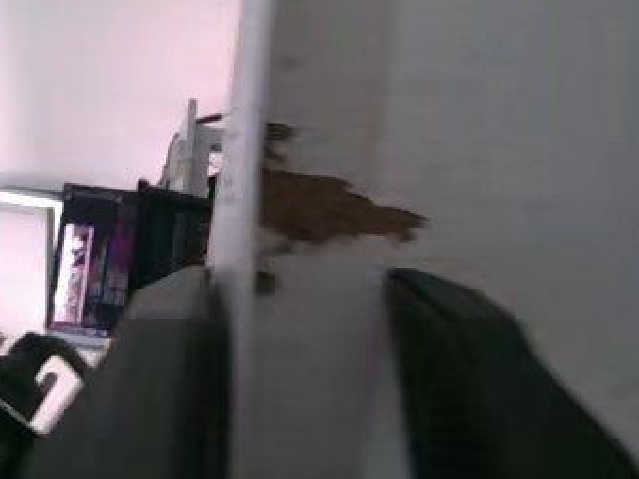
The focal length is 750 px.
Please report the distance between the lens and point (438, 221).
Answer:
around 4.3 in
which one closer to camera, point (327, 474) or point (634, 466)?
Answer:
point (634, 466)
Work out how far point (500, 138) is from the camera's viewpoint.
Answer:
around 4.5 in
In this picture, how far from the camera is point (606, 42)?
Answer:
around 4.7 in
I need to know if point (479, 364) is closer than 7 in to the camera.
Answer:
yes
